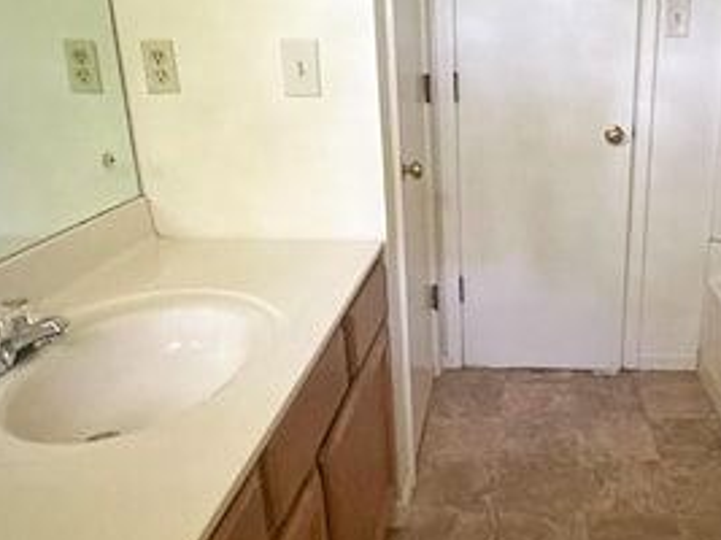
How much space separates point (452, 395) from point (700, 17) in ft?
5.41

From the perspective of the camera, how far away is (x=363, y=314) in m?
1.50

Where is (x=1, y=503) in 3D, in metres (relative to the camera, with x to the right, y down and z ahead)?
(-0.36, 0.25, 0.86)

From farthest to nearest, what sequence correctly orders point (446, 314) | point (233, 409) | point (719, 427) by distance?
point (446, 314) > point (719, 427) > point (233, 409)

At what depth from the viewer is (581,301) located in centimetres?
249

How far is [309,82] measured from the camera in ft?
5.17

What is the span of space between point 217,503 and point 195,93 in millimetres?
1096

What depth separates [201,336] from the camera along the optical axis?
1.38 metres

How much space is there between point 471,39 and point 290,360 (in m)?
1.58

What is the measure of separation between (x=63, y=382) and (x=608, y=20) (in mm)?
1879

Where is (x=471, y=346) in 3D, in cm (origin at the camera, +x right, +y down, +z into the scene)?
(48, 31, 269)

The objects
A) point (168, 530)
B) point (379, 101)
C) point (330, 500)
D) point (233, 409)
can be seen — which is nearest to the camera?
point (168, 530)

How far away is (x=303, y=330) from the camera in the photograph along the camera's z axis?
3.95 feet

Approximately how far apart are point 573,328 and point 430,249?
663 millimetres

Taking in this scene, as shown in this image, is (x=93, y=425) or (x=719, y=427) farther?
(x=719, y=427)

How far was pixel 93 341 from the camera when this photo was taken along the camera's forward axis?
134 centimetres

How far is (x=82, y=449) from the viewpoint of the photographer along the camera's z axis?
0.94 m

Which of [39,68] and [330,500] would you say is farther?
[39,68]

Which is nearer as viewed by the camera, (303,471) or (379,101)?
(303,471)

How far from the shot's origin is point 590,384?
2.48m

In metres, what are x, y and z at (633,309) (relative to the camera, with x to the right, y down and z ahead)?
(1.09, 0.16, 2.44)

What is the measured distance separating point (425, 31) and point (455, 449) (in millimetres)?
1427

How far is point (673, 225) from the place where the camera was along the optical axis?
2288mm
